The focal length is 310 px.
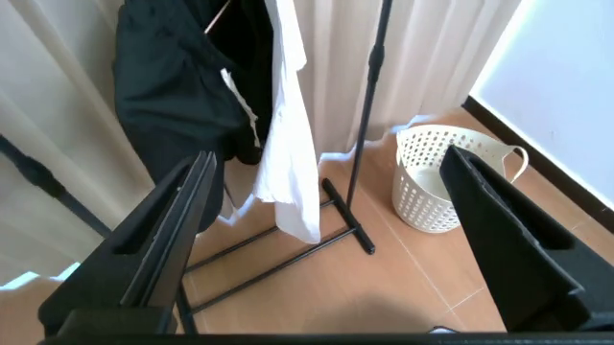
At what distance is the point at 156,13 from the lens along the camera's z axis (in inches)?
14.29

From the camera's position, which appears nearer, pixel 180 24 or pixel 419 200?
pixel 180 24

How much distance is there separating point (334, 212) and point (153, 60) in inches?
44.03

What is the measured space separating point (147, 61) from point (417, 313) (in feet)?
3.861

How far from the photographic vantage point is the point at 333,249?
129.6 cm

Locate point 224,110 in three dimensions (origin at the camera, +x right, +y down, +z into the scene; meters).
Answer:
(-0.129, -0.102, 0.488)

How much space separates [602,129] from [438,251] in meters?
0.822

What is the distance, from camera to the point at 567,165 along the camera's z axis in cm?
140.2

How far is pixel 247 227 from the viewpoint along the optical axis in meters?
1.346

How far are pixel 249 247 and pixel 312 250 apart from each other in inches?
10.28

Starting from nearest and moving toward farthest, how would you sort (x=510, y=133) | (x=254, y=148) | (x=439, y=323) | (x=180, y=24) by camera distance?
(x=180, y=24)
(x=254, y=148)
(x=439, y=323)
(x=510, y=133)

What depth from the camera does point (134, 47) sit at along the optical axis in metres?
0.355

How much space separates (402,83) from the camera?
1315mm

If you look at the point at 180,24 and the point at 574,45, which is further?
the point at 574,45

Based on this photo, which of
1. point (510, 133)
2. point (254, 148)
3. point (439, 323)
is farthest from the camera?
point (510, 133)

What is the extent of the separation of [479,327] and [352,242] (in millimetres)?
540

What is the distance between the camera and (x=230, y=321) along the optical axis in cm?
112.7

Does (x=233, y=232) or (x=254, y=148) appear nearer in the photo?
(x=254, y=148)

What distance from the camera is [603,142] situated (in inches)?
49.54

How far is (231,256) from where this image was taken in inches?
50.12

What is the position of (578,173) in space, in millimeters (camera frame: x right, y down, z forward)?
(1223, -7, 1374)

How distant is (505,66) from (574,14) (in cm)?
32.4

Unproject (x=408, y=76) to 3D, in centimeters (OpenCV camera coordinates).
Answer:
(42.7, -41.5, 129.1)
